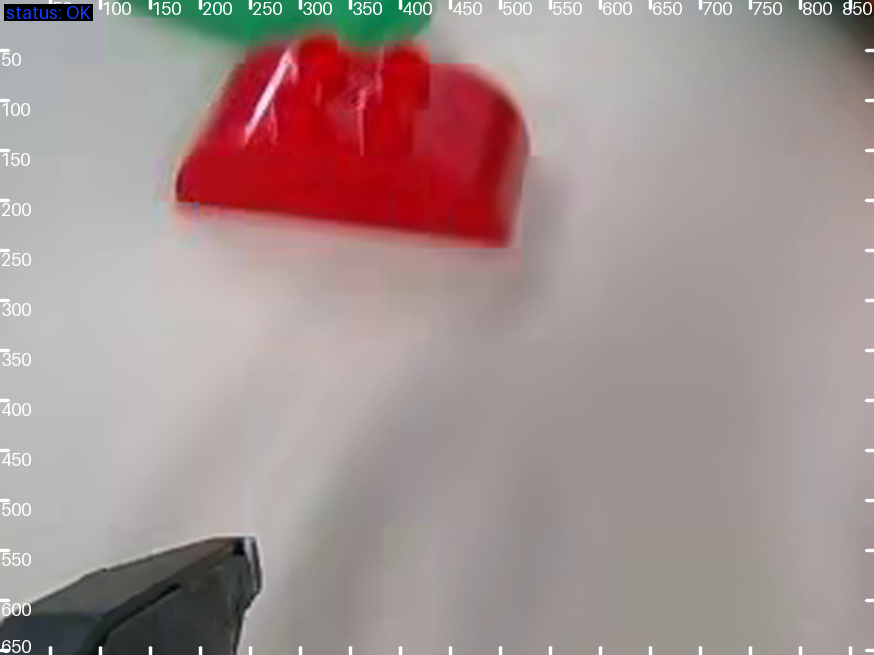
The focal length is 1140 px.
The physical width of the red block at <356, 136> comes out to 3.3 cm.
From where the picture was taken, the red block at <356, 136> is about 20.4 cm away.
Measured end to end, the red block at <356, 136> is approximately 5.8 cm.
